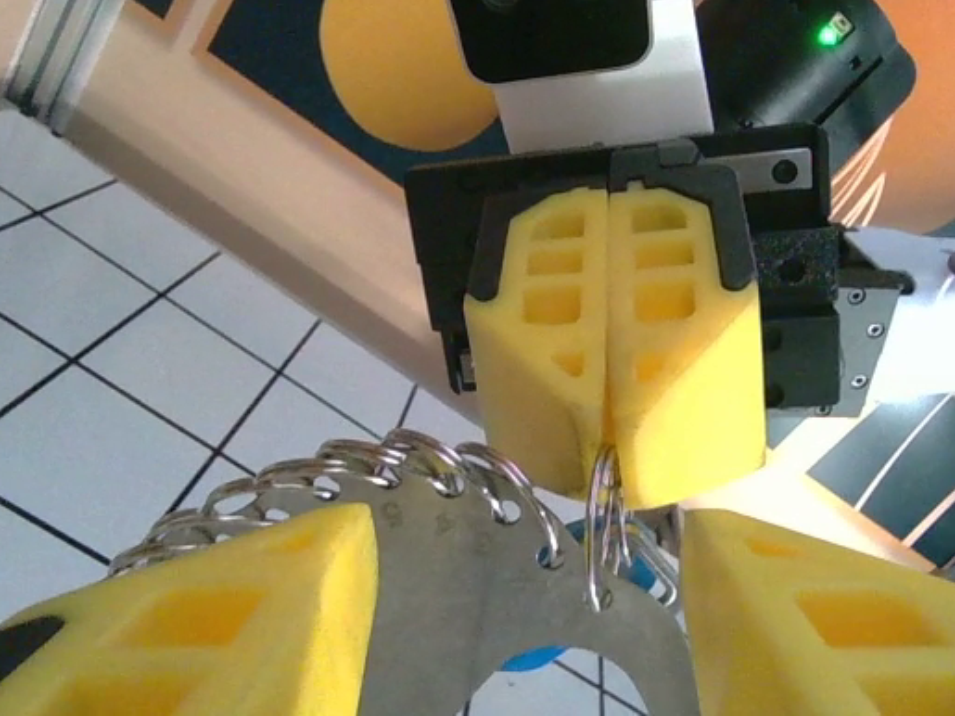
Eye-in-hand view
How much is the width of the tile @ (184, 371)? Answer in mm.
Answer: Probably around 93 mm.
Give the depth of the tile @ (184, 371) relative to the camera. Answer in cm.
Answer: Its depth is about 48.3 cm.
